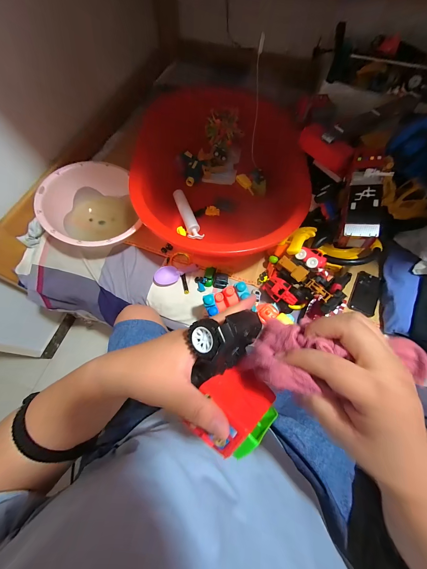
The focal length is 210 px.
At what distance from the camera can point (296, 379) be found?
172 mm

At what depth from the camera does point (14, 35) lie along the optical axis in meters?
0.62

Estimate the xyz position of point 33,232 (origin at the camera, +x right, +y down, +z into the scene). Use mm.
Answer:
(-567, -165, 678)

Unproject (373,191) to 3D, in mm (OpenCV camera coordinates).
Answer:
(411, -238, 551)

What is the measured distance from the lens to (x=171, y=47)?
0.93 m

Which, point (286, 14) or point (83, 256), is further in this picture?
point (286, 14)

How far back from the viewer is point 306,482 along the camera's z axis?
0.34m

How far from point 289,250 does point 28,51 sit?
3.269 ft

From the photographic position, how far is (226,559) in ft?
0.66

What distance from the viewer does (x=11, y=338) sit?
2.879ft

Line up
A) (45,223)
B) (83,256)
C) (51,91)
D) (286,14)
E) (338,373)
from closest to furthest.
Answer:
(338,373)
(45,223)
(83,256)
(51,91)
(286,14)

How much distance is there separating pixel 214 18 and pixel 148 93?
0.42m

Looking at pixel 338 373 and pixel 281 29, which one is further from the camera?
pixel 281 29

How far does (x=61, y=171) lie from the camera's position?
2.163 feet

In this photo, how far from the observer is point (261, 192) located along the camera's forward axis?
2.793 ft

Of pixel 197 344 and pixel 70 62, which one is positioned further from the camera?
pixel 70 62

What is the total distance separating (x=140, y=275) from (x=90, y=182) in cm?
37.0

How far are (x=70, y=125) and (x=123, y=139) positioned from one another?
0.634 ft

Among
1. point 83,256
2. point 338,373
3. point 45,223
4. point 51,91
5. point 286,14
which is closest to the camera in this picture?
point 338,373

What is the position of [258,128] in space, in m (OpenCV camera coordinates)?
(0.190, -0.663, 0.911)

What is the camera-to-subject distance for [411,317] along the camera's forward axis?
57.1 centimetres

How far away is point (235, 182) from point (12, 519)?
38.52 inches

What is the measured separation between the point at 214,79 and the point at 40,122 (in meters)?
0.79
